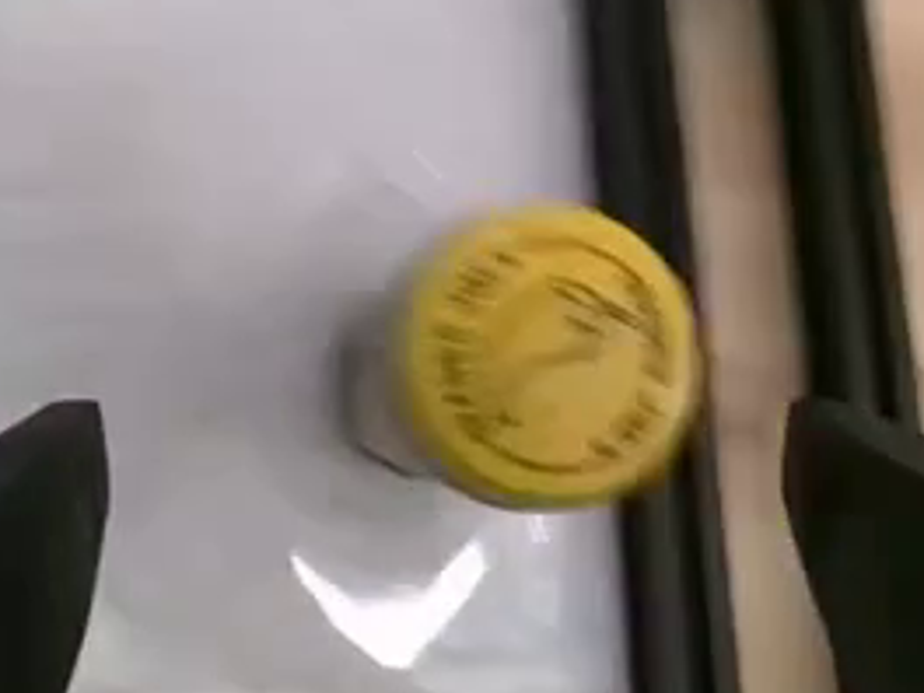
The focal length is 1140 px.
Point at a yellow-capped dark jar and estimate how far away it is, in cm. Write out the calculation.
Position in the image: (540, 358)
Edge pixels: (525, 208), (525, 509)
Apparent size = 509 - 208 = 301 px
True size ≈ 4.6 cm
Depth = focal length * true size / apparent size = 1140 * 4.6 / 301 = 17.4 cm
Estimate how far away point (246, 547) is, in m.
0.27
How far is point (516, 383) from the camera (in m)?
0.17
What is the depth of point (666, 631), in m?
0.27
